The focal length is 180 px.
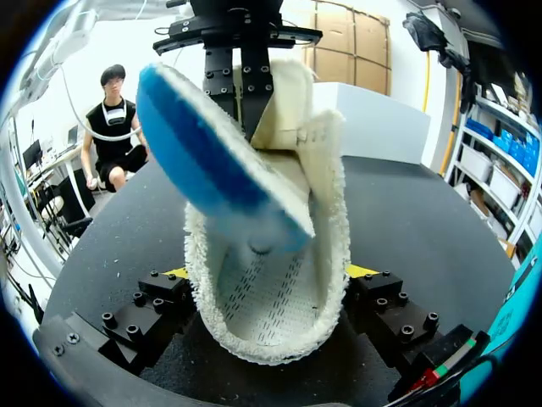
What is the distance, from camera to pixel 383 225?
0.535 feet

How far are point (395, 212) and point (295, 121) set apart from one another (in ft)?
0.540

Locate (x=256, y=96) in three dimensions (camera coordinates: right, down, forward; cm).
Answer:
(-1.0, -7.1, 10.7)

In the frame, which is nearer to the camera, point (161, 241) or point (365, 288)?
point (365, 288)

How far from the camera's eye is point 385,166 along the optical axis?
1.001 ft

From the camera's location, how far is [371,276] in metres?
0.071

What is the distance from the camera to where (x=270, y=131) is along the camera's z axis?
0.420ft

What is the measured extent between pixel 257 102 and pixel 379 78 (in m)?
1.672

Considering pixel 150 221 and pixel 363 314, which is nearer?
pixel 363 314

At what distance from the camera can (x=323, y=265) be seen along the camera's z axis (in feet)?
0.262

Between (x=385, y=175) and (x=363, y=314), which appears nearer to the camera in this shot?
(x=363, y=314)

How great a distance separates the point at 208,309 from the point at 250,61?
15.3cm

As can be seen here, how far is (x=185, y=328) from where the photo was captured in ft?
0.211

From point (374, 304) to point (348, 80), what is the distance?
1549 mm

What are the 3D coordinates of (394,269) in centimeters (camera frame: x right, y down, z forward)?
(10.4, 5.8, 11.7)

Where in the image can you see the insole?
(212, 170)

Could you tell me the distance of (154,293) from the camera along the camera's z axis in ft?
0.194

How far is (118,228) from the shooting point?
0.142 metres
